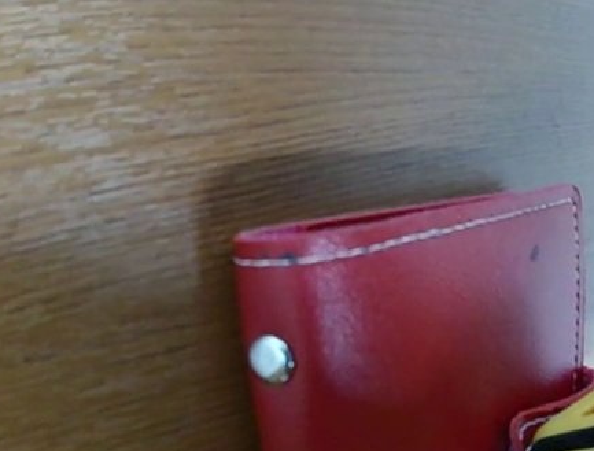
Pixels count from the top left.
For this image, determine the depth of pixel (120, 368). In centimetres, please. 7.5 cm
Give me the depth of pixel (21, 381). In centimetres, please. 6.7 cm
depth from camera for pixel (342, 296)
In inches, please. 3.0 in
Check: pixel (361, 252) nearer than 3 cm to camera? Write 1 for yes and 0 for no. 0
